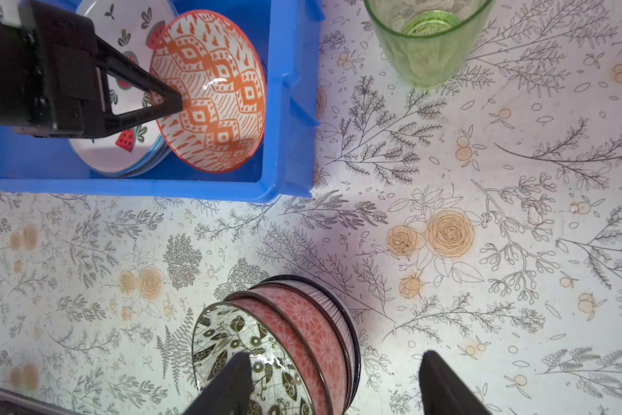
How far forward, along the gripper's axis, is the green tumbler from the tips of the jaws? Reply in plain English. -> The green tumbler lies ahead of the gripper tips, along the gripper axis, by 225 mm.
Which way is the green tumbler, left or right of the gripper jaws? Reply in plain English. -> Measured against the claw, the green tumbler lies right.
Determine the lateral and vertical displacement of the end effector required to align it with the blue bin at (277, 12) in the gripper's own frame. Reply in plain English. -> Aligning the claw with the blue bin in the tool frame takes 36 mm to the left and 120 mm up.
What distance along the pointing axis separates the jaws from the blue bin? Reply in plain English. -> To be level with the blue bin, the gripper must still advance 157 mm.
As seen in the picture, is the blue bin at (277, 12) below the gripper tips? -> No.
